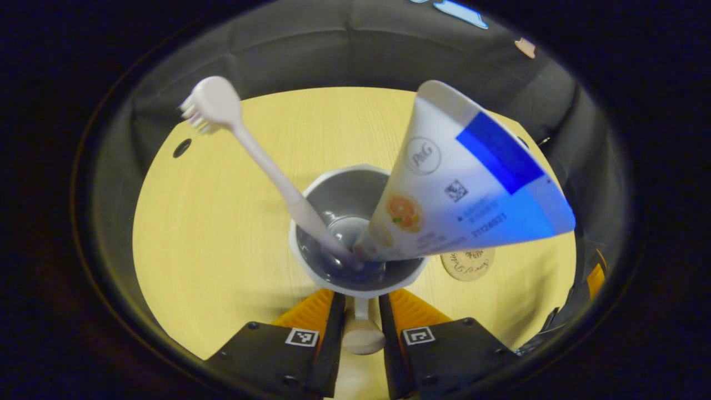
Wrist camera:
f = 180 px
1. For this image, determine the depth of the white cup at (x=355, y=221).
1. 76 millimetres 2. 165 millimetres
2.
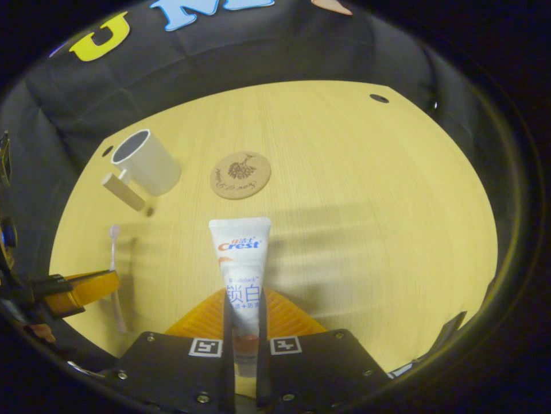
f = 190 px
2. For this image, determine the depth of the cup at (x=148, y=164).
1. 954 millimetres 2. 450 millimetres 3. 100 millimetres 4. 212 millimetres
4.
